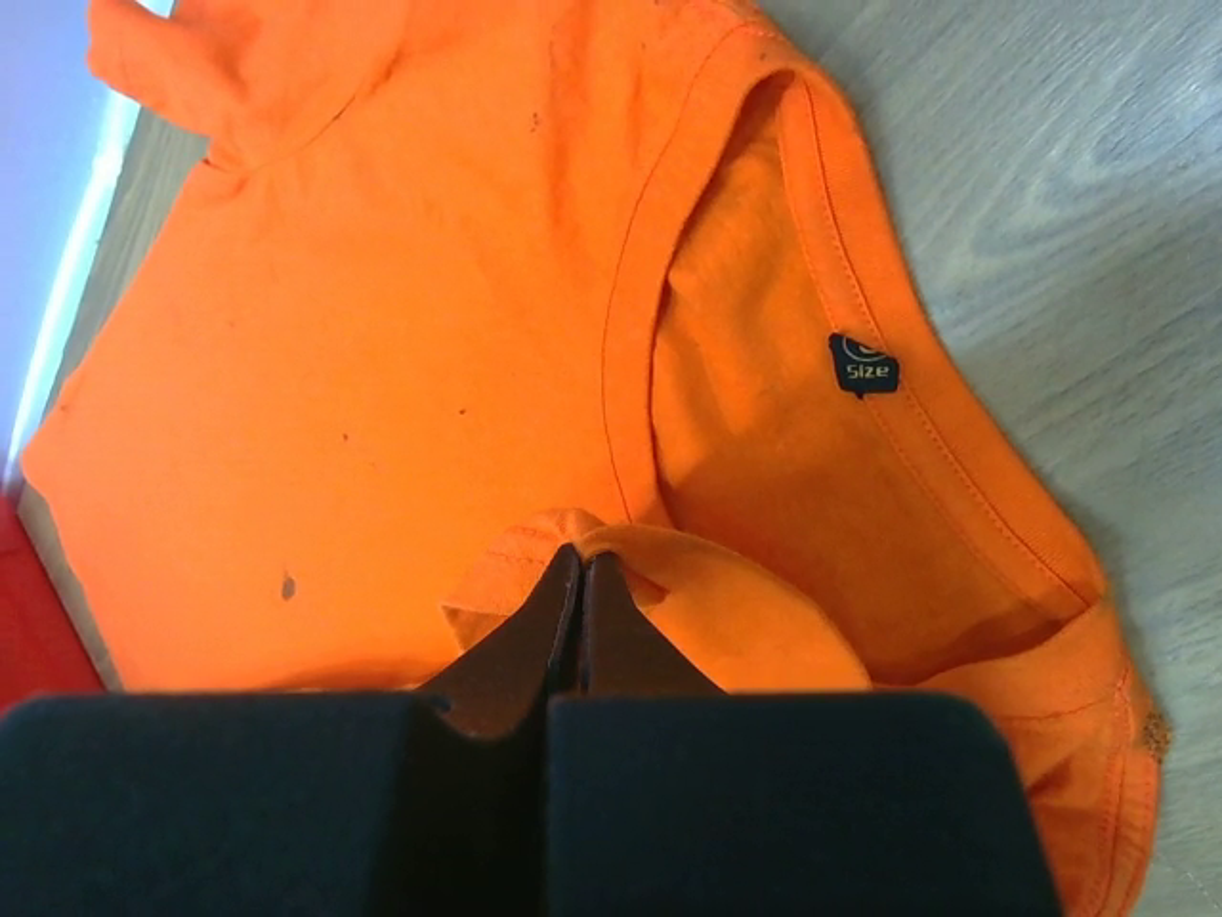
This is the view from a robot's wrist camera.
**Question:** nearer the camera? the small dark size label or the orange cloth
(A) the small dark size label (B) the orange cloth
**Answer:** A

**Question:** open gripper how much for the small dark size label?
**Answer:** 1.1cm

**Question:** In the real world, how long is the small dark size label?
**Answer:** 1.7cm

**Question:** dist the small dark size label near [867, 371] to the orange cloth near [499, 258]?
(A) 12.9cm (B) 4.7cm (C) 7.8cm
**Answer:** A

